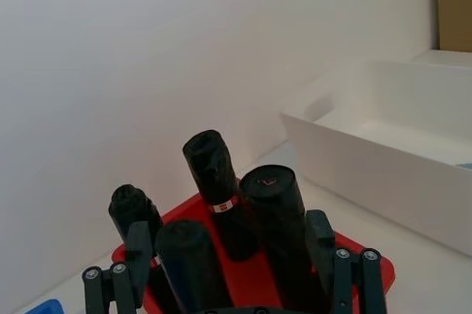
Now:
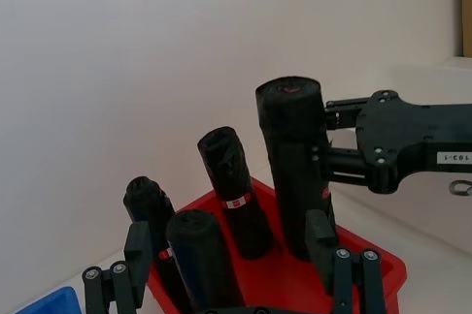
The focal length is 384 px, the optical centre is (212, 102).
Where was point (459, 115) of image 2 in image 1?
moved
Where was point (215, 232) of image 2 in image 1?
[204, 241]
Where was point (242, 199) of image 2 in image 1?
[229, 202]
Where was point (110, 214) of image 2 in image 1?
[93, 221]
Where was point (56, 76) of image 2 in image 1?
[33, 82]
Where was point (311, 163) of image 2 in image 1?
moved
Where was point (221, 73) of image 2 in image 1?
[203, 73]
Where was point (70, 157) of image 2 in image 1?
[50, 165]
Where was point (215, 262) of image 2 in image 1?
[205, 272]
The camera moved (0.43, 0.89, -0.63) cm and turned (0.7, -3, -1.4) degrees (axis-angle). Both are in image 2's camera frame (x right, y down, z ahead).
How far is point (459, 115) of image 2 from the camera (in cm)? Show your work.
Same point in image 1: it moved, so can't triangulate
Depth by eye ≈ 24.1 cm
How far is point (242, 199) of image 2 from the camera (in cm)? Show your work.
Same point in image 1: (229, 202)
Lens distortion: small
Corrected for the turn = (229, 202) rotated by (-0.7, 3, 1.4) degrees = (247, 208)
Disparity in y = 208 - 199 = 9 px, too small to triangulate
Depth by eye ≈ 41.5 cm
